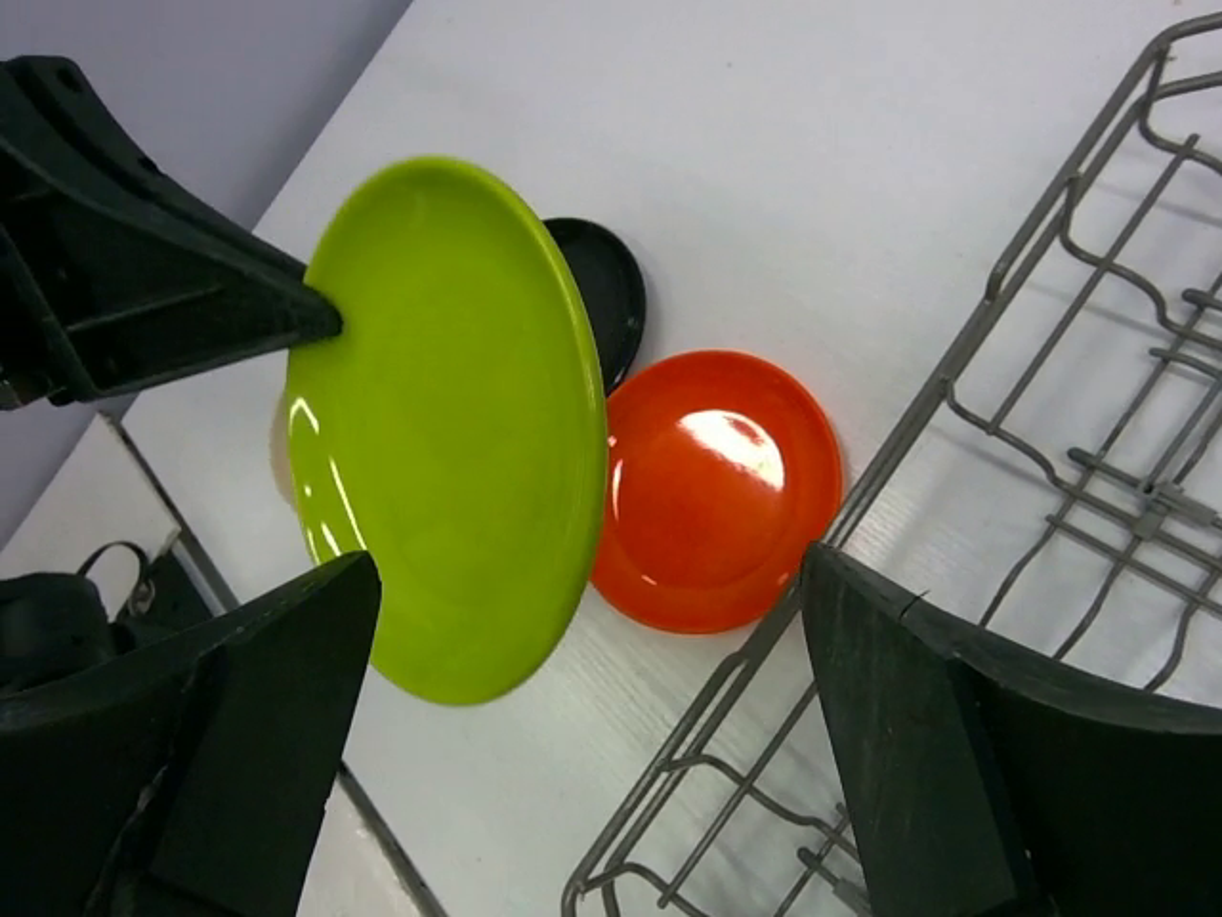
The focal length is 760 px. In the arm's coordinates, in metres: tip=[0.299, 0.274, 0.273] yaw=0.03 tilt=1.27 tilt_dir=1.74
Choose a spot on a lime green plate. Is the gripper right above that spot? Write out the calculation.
Lime green plate: pixel (447, 421)
Going straight down, the gripper lands at: (829, 670)
Gap right in the image ≈ -0.062 m
Gap up in the image ≈ 0.056 m
Image right, in the arm's axes = (cos(yaw), sin(yaw)) = (cos(0.03), sin(0.03)) = (1.000, 0.030)
Image up, in the arm's axes = (-sin(yaw), cos(yaw)) = (-0.030, 1.000)
Move = gap right × image right + gap up × image up = -0.062 × (1.000, 0.030) + 0.056 × (-0.030, 1.000) = (-0.064, 0.054) m
Target = tip + move = (0.299, 0.274) + (-0.064, 0.054) = (0.235, 0.328) m
Length of the move = √((-0.064)² + 0.054²) = 0.084 m
Lined up (within 0.02 m)? 0.084 ≥ 0.02, so no
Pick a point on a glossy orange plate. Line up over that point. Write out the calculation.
Glossy orange plate: pixel (722, 482)
Going straight down, the gripper lands at: (829, 670)
Gap right in the image ≈ -0.043 m
Gap up in the image ≈ 0.098 m
Image right, in the arm's axes = (cos(yaw), sin(yaw)) = (cos(0.03), sin(0.03)) = (1.000, 0.030)
Image up, in the arm's axes = (-sin(yaw), cos(yaw)) = (-0.030, 1.000)
Move = gap right × image right + gap up × image up = -0.043 × (1.000, 0.030) + 0.098 × (-0.030, 1.000) = (-0.046, 0.097) m
Target = tip + move = (0.299, 0.274) + (-0.046, 0.097) = (0.253, 0.371) m
Length of the move = √((-0.046)² + 0.097²) = 0.107 m
Lined up to begin with (within 0.02 m)? 0.107 ≥ 0.02, so no
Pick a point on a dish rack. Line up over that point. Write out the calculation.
Dish rack: pixel (1121, 237)
Going straight down, the gripper lands at: (829, 670)
Gap right in the image ≈ 0.159 m
Gap up in the image ≈ 0.184 m
Image right, in the arm's axes = (cos(yaw), sin(yaw)) = (cos(0.03), sin(0.03)) = (1.000, 0.030)
Image up, in the arm's axes = (-sin(yaw), cos(yaw)) = (-0.030, 1.000)
Move = gap right × image right + gap up × image up = 0.159 × (1.000, 0.030) + 0.184 × (-0.030, 1.000) = (0.153, 0.189) m
Target = tip + move = (0.299, 0.274) + (0.153, 0.189) = (0.452, 0.463) m
Length of the move = √(0.153² + 0.189²) = 0.243 m
Lined up to begin with (within 0.02 m)? 0.243 ≥ 0.02, so no
